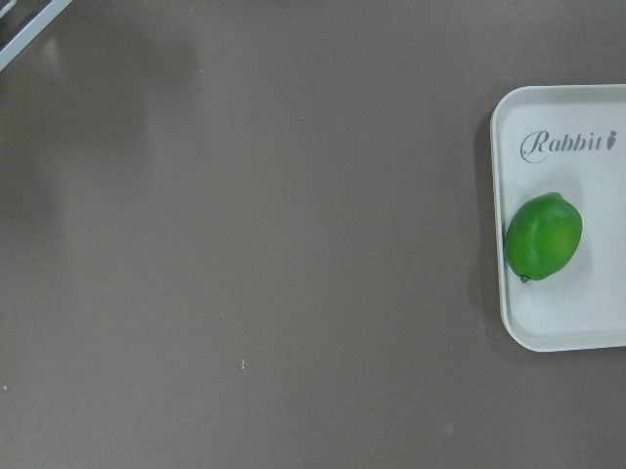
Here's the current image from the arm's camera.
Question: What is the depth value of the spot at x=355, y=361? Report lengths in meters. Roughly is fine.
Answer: 0.37 m.

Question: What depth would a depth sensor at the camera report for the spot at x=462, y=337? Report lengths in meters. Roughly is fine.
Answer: 0.38 m.

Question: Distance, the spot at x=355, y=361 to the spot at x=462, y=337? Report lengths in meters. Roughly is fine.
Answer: 0.09 m.

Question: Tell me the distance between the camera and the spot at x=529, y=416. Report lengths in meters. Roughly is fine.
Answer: 0.38 m.

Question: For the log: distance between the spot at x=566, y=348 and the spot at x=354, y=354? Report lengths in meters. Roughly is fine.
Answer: 0.18 m.

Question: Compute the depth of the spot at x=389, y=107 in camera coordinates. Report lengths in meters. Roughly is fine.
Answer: 0.38 m.

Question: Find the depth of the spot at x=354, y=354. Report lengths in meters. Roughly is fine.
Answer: 0.37 m.

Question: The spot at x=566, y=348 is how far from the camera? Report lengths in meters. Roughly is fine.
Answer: 0.37 m.

